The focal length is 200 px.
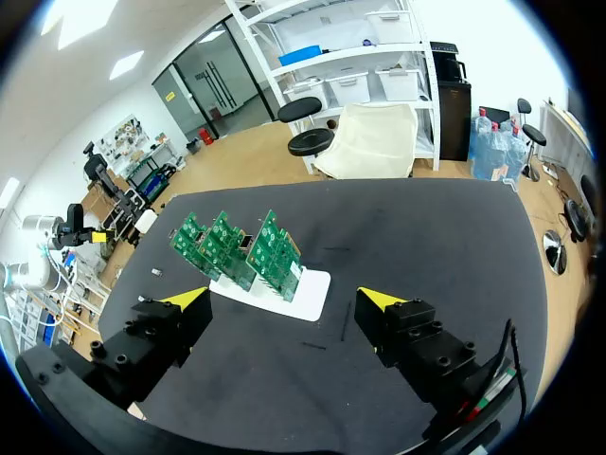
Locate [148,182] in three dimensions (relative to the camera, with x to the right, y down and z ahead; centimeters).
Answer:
(-274.8, -75.4, 309.9)

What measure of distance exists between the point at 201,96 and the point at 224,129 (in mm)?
937

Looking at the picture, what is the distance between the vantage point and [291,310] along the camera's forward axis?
0.901ft

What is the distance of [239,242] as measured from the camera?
0.887ft

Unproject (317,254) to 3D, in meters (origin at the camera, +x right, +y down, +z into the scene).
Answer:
(0.045, 0.055, 0.328)

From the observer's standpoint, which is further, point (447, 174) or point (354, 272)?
point (447, 174)

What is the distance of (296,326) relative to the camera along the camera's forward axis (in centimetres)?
25.7

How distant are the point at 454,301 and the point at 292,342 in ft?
0.76

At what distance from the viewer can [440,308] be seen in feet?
0.61

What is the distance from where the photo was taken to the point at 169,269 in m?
0.46

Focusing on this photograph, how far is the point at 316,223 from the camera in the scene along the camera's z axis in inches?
14.84

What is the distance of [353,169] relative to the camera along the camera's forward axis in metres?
1.07

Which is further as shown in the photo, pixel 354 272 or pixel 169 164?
pixel 169 164

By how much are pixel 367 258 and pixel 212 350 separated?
0.976 feet

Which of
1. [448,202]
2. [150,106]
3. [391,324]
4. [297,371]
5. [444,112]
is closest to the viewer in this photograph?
[391,324]

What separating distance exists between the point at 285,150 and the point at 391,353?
8.179 ft

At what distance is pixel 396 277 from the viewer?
24.7 centimetres

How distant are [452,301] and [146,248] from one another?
0.84 metres

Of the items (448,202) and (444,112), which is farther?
(444,112)

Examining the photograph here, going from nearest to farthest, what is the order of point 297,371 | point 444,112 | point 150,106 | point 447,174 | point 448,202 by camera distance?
point 297,371 → point 448,202 → point 444,112 → point 447,174 → point 150,106

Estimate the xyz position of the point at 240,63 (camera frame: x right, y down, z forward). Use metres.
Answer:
(-0.859, -2.690, 2.525)

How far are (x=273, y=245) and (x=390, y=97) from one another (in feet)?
4.40

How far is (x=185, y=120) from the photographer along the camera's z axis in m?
3.83
